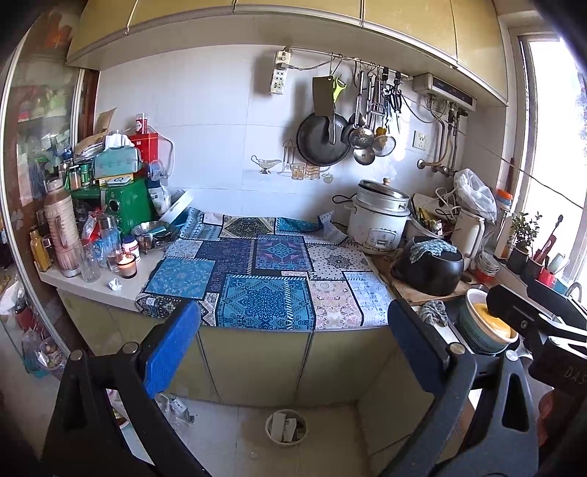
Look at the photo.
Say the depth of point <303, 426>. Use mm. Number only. 710
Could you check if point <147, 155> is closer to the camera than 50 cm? No
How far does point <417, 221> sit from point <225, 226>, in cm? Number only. 84.8
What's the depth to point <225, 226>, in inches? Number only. 38.6
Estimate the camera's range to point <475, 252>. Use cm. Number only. 71.6
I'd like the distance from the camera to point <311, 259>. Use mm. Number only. 817
